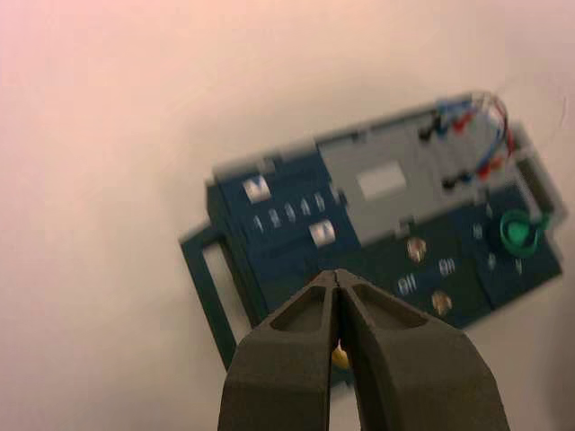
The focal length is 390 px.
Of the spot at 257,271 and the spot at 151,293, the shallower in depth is the spot at 257,271.
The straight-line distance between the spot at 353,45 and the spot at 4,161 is 42.5 cm.
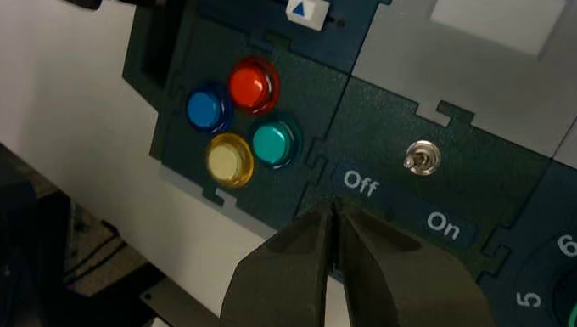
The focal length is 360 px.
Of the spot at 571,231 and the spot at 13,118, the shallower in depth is the spot at 571,231.
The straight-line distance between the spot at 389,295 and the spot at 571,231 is 13.5 cm.
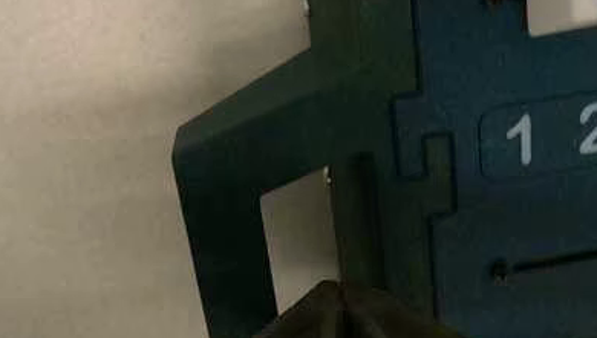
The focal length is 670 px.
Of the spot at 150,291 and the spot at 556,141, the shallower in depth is the spot at 556,141.
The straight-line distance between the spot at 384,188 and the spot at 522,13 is 4.1 cm.
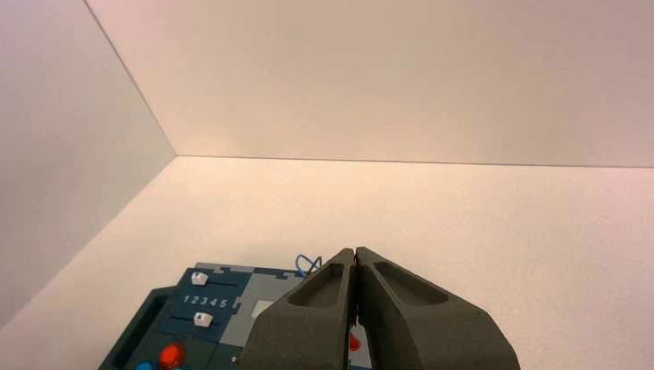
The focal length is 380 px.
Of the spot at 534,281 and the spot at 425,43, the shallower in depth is the spot at 534,281.
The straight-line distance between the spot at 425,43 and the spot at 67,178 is 71.5 cm.
